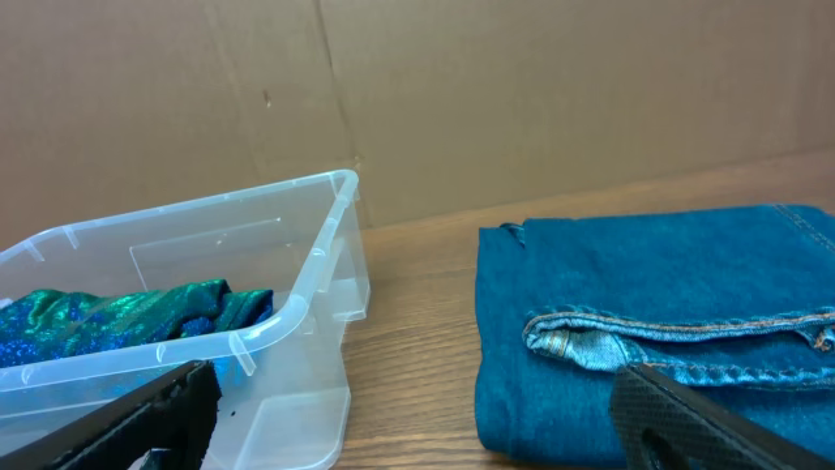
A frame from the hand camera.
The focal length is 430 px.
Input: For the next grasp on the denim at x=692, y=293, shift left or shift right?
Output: Right
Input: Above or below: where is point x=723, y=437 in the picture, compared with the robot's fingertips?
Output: Below
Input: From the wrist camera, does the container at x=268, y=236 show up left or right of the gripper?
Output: Left
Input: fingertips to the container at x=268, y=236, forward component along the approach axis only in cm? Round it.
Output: About 36cm
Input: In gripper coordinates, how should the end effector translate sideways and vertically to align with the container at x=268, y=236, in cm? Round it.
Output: Left by 17cm, down by 13cm
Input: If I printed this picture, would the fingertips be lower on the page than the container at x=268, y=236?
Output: Yes
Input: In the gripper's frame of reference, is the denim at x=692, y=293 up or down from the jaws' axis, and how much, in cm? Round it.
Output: Down by 10cm
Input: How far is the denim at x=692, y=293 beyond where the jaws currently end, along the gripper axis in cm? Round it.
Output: About 19cm
